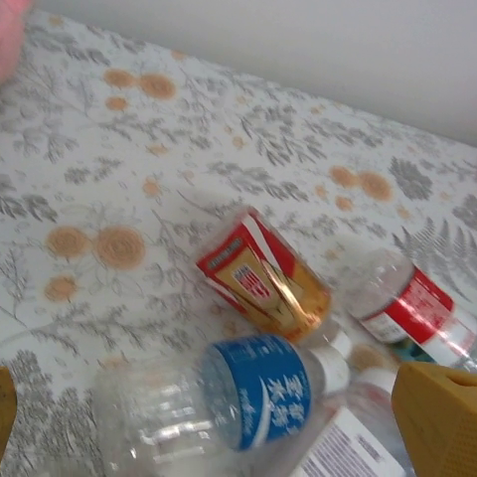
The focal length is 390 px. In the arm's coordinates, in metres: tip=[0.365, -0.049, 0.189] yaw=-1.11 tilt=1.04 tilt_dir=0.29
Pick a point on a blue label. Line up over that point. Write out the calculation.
Blue label: pixel (264, 393)
Going straight down, the gripper lands at: (126, 450)
Error right in the picture ~ 0.069 m
Error up in the picture ~ 0.025 m
Picture right, in the arm's axes = (cos(yaw), sin(yaw)) = (cos(-1.11), sin(-1.11)) = (0.445, -0.896)
Picture up, in the arm's axes = (-sin(yaw), cos(yaw)) = (0.896, 0.445)
Move = error right * picture right + error up * picture up = 0.069 * (0.445, -0.896) + 0.025 * (0.896, 0.445) = (0.053, -0.051) m
Goal = tip + move = (0.365, -0.049) + (0.053, -0.051) = (0.418, -0.100) m
Length of the move = sqrt(0.053**2 + (-0.051)**2) = 0.074 m
Already lined up (within 0.02 m)? 0.074 >= 0.02, so no
